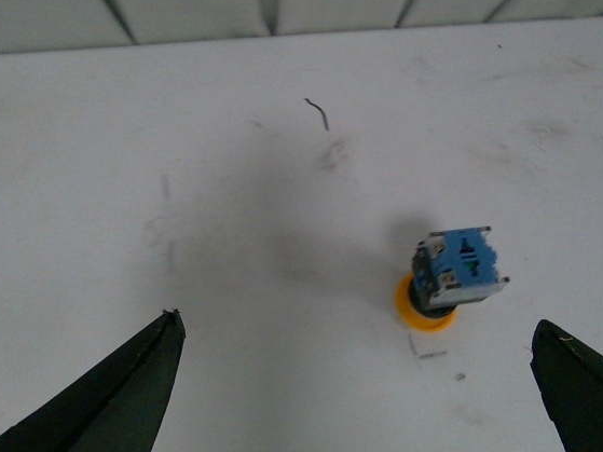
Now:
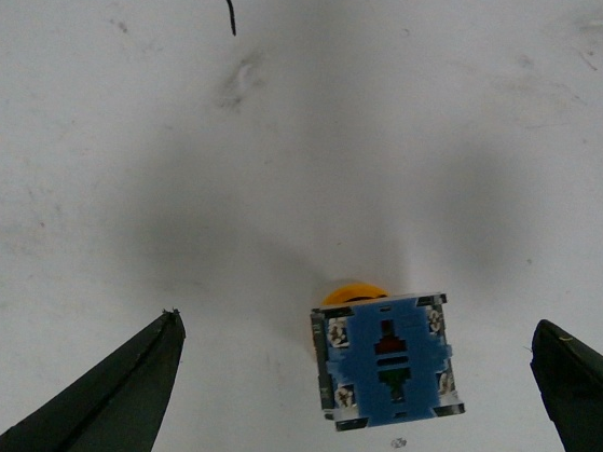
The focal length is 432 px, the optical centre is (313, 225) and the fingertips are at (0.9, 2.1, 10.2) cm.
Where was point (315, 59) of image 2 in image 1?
[378, 144]
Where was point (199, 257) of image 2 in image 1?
[313, 256]
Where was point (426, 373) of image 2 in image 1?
[487, 263]
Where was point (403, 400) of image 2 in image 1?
[477, 274]
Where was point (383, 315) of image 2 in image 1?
[461, 235]
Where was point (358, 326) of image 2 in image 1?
[449, 240]
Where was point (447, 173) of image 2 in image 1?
[466, 206]
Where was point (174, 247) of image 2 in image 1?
[297, 250]
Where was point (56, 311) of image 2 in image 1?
[219, 291]
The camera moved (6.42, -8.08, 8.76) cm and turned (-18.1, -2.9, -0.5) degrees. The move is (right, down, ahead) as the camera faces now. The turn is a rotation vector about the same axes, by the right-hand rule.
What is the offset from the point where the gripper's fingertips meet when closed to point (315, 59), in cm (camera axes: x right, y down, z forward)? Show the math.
In image 1: (378, 144)
Lens distortion: small
Corrected for the turn = (378, 144) rotated by (18.1, 2.9, 0.5) degrees = (412, -13)
Shift in x = 412 - 315 = 97 px
Pixels from centre = 412 - 313 = 99 px
Depth = (focal length * move right - pixels from centre * move ahead) / shift = (432 * 6.42 - 99 * 8.76) / 97 = (2773.44 - 867.24) / 97 = 1906.2 / 97 = 19.7 cm
Right of the camera = (x - centre x) * depth / focal length = (315 - 313) * 19.7 / 432 = 0.1 cm
Down from the camera = (y - centre y) * depth / focal length = (59 - 225) * 19.7 / 432 = -7.6 cm
From the fingertips = (right, down, depth) - fingertips = (0.1, -7.6, 19.7) - (0.9, 2.1, 10.2) = (-0.8, -9.7, 9.5) cm
Would closing now pinch that exact spot? no
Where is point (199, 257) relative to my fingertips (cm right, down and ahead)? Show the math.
In image 1: (313, 256)
Lens distortion: small
Corrected for the turn = (313, 256) rotated by (18.1, 2.9, 0.5) degrees = (336, 117)
Shift in y = 117 - 257 = -140 px
Pixels from centre = 117 - 225 = -108 px
Depth = (focal length * move down - pixels from centre * move ahead) / shift = (432 * (-8.08) - (-108) * 8.76) / (-140) = (-3490.56 - (-946.08)) / (-140) = -2544.48 / (-140) = 18.2 cm
Right of the camera = (x - centre x) * depth / focal length = (199 - 313) * 18.2 / 432 = -4.8 cm
Down from the camera = (y - centre y) * depth / focal length = (257 - 225) * 18.2 / 432 = 1.3 cm
From the fingertips = (right, down, depth) - fingertips = (-4.8, 1.3, 18.2) - (0.9, 2.1, 10.2) = (-5.7, -0.8, 8.0) cm
Would closing now pinch that exact spot? no
